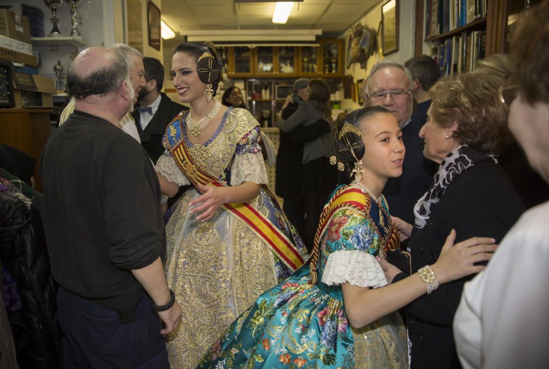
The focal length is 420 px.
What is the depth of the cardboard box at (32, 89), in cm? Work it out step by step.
Endpoints: (14, 90), (56, 90)
Actual size ≈ 30.3 cm
Apparent size = 56 - 14 = 42 px
Depth = focal length * actual size / apparent size = 420 * 30.3 / 42 = 303.0 cm
